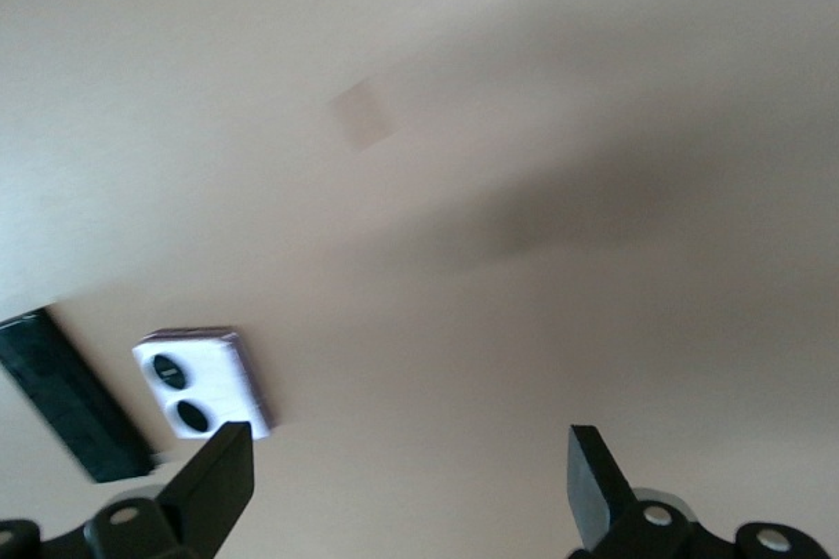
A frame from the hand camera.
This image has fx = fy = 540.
For alignment with the long black slab phone at pixel 68,394, the direction of travel is left.
Ignoring sideways offset, the long black slab phone at pixel 68,394 is ahead of the fingertips along the tool axis by 23.6 centimeters.
